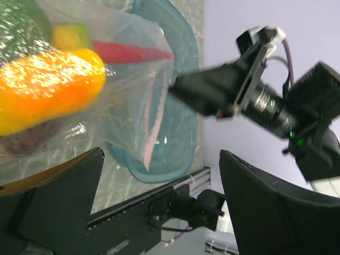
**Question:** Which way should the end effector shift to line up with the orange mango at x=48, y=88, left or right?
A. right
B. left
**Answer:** B

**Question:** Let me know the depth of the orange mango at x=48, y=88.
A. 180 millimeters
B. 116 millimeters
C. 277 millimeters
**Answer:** A

